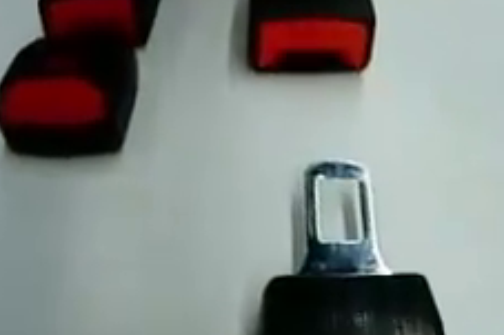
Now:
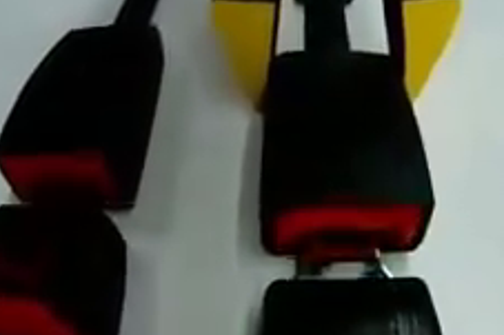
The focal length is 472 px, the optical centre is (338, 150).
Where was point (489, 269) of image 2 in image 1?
[434, 94]
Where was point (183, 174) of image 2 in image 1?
[185, 29]
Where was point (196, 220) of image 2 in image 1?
[196, 57]
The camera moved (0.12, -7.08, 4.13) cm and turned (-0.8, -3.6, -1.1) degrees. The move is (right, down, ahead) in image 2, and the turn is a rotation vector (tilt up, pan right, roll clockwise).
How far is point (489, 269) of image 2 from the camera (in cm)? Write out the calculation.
In image 1: (434, 94)
Lens distortion: too large to triangulate
Estimated depth ≈ 16.3 cm
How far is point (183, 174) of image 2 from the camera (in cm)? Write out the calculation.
In image 1: (185, 29)
Lens distortion: too large to triangulate
Estimated depth ≈ 17.3 cm
